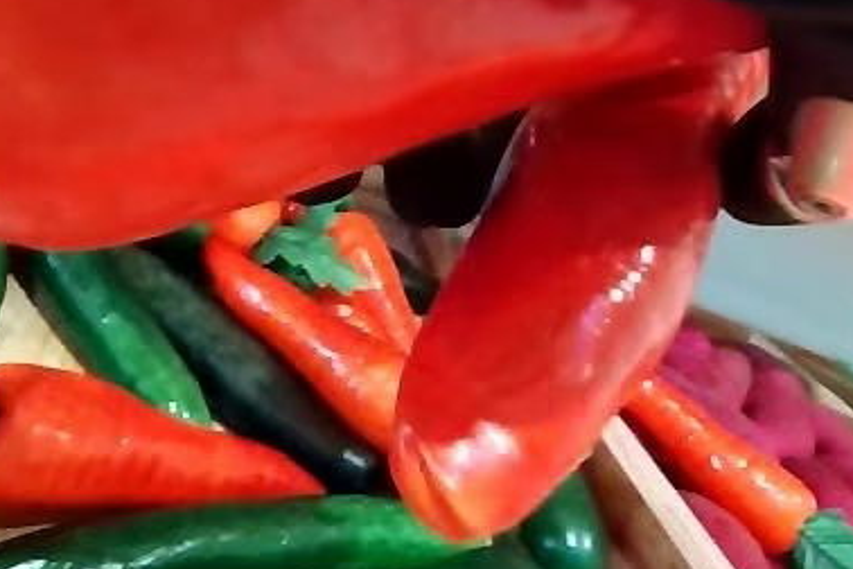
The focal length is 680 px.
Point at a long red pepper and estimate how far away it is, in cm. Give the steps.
Pixel: (558, 278)
Opposite edges: (468, 245), (658, 349)
Span in pixels = sqrt((658 - 468)**2 + (349 - 245)**2) = 217 px
Actual span ~ 2.9 cm
Distance = focal length * actual span / span in pixels = 680 * 2.9 / 217 = 9.1 cm
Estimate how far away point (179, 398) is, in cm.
22.4
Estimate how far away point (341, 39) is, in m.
0.064
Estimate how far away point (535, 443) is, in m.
0.085
